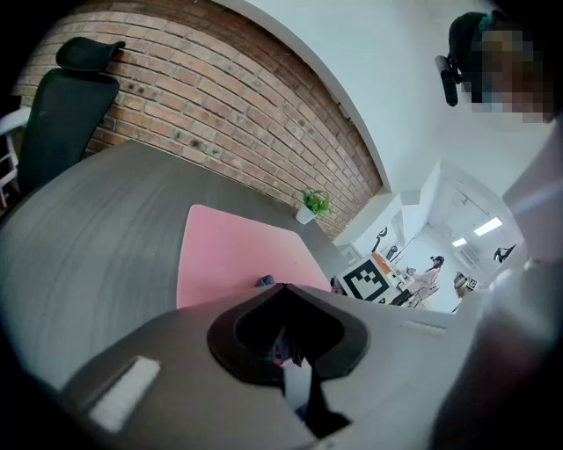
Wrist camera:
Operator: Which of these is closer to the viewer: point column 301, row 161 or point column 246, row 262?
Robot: point column 246, row 262
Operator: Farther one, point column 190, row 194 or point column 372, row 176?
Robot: point column 372, row 176
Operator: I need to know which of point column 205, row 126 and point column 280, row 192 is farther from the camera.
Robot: point column 280, row 192
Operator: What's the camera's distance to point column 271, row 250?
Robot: 40.2 cm
